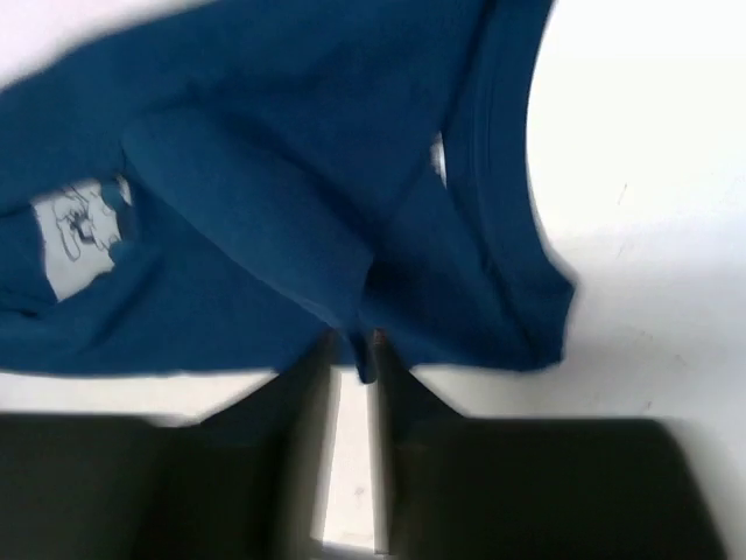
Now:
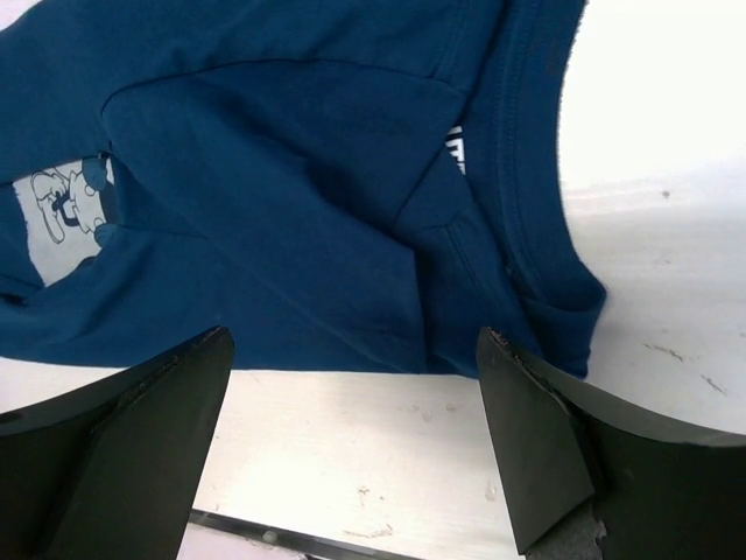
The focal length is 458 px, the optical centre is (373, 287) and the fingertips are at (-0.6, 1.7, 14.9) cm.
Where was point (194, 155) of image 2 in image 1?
[205, 171]
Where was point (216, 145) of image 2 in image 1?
[225, 161]
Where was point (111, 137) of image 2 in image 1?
[128, 157]
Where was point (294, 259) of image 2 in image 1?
[295, 260]
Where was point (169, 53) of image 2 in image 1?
[183, 82]
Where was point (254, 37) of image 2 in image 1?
[260, 67]
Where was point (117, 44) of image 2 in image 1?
[137, 76]
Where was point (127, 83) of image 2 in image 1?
[146, 109]
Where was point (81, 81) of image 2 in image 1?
[103, 108]
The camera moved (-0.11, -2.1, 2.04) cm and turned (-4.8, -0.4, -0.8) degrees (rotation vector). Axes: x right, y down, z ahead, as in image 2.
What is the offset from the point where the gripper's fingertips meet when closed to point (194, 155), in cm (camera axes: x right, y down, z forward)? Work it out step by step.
Same point in image 1: (205, 171)
Lens distortion: small
Without the rotation = (205, 171) rotated by (4.8, 0.4, 0.8) degrees = (206, 127)
Shift in y = 127 − 155 = -28 px
Pixels from centre = 127 − 287 = -160 px
Depth = (focal length × move down − pixels from centre × move ahead) ÷ shift = (458 × (-2.1) − (-160) × 2.04) ÷ (-28) = (-961.8 − (-326.4)) ÷ (-28) = -635.4 ÷ (-28) = 22.7 cm
Right of the camera = (x − centre x) × depth ÷ focal length = (194 − 373) × 22.7 ÷ 458 = -8.9 cm
Down from the camera = (y − centre y) × depth ÷ focal length = (155 − 287) × 22.7 ÷ 458 = -6.5 cm
From the fingertips = (right, down, depth) − fingertips = (-8.9, -6.5, 22.7) − (-0.6, 1.7, 14.9) = (-8.3, -8.2, 7.8) cm
Would closing now pinch that exact spot? no
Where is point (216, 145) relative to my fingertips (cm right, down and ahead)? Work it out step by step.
Same point in image 1: (225, 161)
Lens distortion: small
Without the rotation = (225, 161) rotated by (4.8, 0.4, 0.8) degrees = (227, 117)
Shift in y = 117 − 145 = -28 px
Pixels from centre = 117 − 287 = -170 px
Depth = (focal length × move down − pixels from centre × move ahead) ÷ shift = (458 × (-2.1) − (-170) × 2.04) ÷ (-28) = (-961.8 − (-346.8)) ÷ (-28) = -615 ÷ (-28) = 22.0 cm
Right of the camera = (x − centre x) × depth ÷ focal length = (216 − 373) × 22.0 ÷ 458 = -7.5 cm
Down from the camera = (y − centre y) × depth ÷ focal length = (145 − 287) × 22.0 ÷ 458 = -6.8 cm
From the fingertips = (right, down, depth) − fingertips = (-7.5, -6.8, 22.0) − (-0.6, 1.7, 14.9) = (-6.9, -8.5, 7.1) cm
Would closing now pinch that exact spot? no
